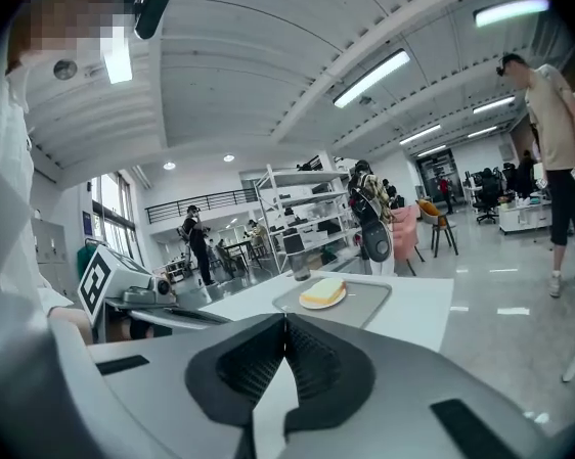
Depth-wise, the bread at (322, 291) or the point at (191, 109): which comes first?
bread at (322, 291)
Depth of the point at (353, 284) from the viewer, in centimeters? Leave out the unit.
50.3
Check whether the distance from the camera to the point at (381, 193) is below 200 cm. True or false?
true
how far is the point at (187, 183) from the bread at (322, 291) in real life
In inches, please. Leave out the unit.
344.5
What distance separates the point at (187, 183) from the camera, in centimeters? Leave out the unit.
700.6
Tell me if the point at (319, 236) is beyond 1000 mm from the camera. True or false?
true
